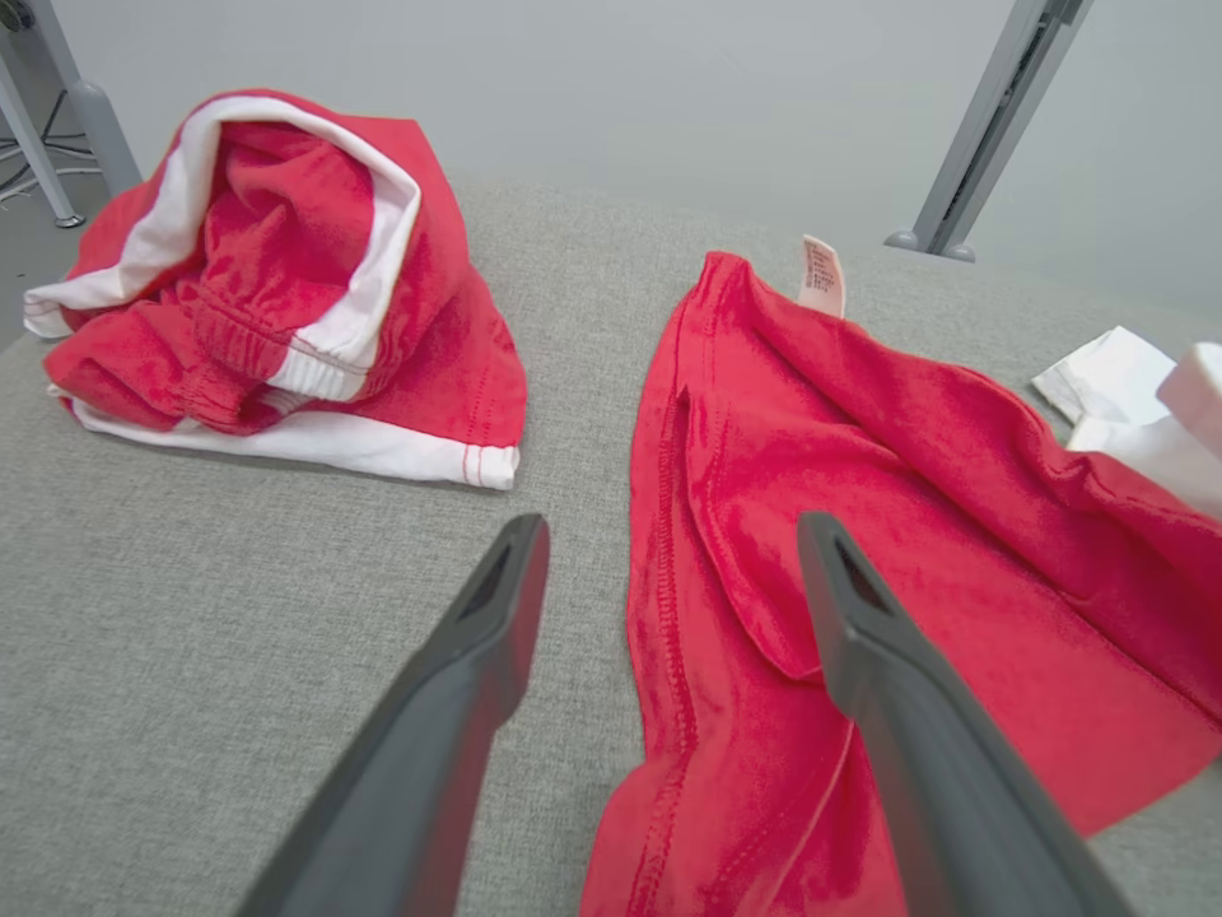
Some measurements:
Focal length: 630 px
The real-world width of the garment at pixel <273, 297> is close to 11.1 centimeters.
The photo places the garment at pixel <273, 297> at a depth of 17.8 centimeters.
